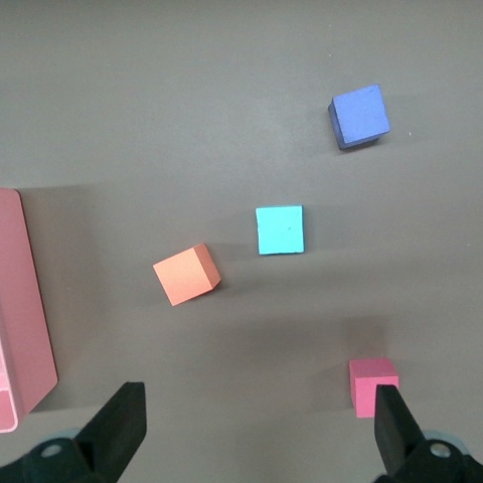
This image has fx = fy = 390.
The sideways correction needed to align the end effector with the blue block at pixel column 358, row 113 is 9.8 cm to the right.
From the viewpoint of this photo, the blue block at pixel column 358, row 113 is 47.7 cm away.
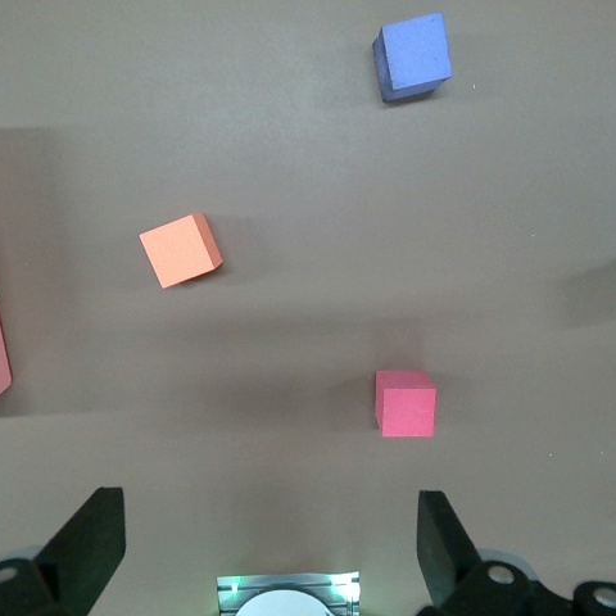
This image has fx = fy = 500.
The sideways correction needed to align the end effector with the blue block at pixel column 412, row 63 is 11.3 cm to the right.
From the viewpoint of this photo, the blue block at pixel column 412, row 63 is 47.4 cm away.
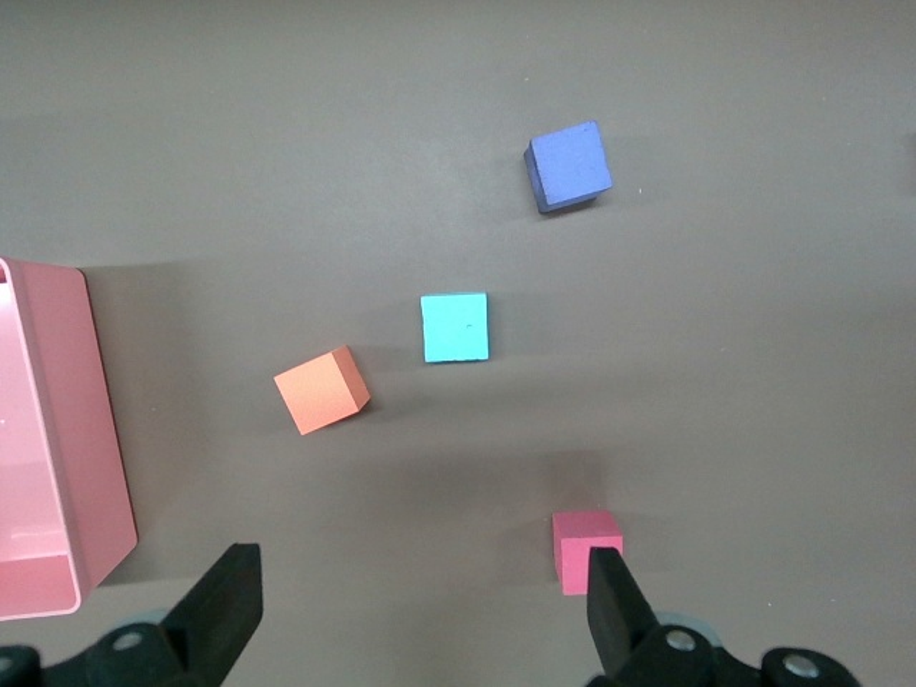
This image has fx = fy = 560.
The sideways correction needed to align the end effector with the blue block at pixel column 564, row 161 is 9.8 cm to the right.
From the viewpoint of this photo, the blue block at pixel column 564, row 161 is 47.7 cm away.
